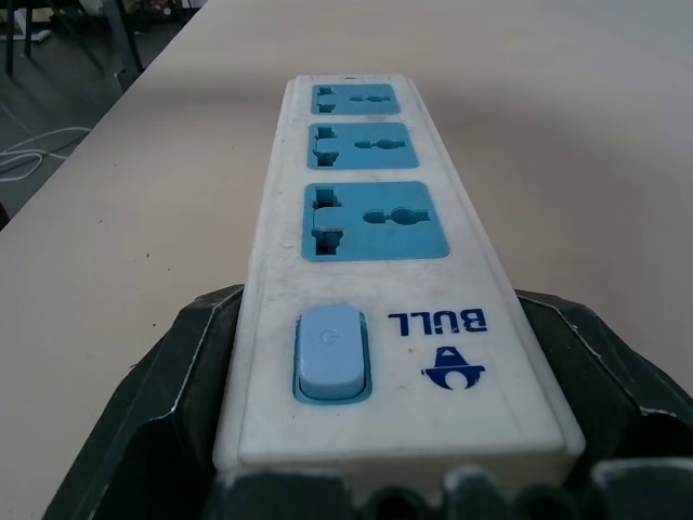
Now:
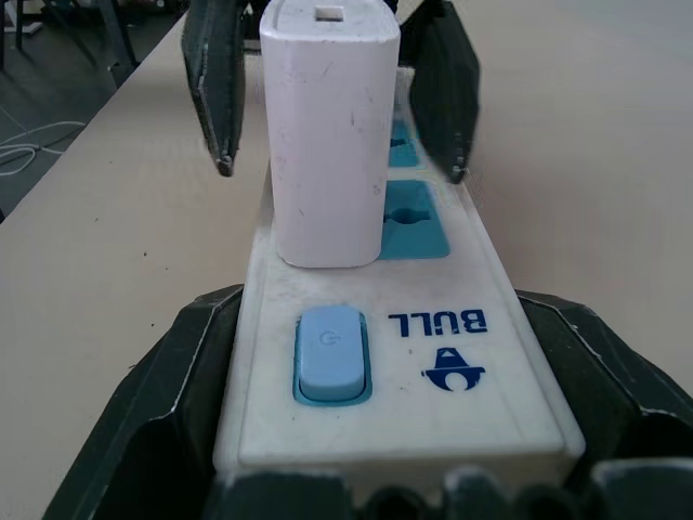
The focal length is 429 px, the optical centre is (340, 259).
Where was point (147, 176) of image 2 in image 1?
[150, 179]
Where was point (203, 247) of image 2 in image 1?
[203, 249]
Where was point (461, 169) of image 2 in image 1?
moved
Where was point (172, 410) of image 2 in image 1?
on the gripper
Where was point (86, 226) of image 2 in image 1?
[89, 229]
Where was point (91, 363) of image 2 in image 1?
[92, 362]
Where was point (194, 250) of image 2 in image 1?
[195, 252]
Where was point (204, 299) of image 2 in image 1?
on the gripper
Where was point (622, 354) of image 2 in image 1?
on the gripper
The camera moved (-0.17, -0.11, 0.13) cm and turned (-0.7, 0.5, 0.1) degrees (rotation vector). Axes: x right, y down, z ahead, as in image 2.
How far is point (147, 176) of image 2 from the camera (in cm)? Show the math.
Same point in image 1: (150, 179)
Lens distortion: small
Corrected for the turn = (150, 179) rotated by (0.7, -0.5, -0.1) degrees = (145, 174)
Disparity in x = 145 - 147 = -2 px, too small to triangulate
Depth: about 18.4 cm
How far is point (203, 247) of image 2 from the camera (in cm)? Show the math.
Same point in image 1: (203, 249)
Lens distortion: small
Corrected for the turn = (203, 249) rotated by (0.7, -0.5, -0.1) degrees = (199, 244)
Disparity in x = 199 - 203 = -4 px, too small to triangulate
Depth: about 15.0 cm
